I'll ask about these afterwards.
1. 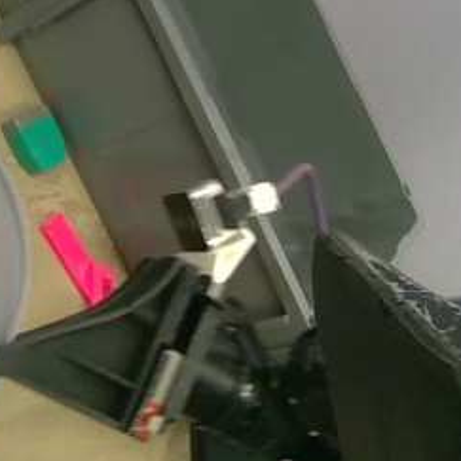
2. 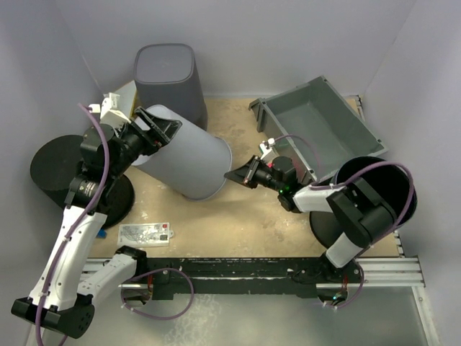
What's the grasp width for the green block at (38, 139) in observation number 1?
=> 4.5 centimetres
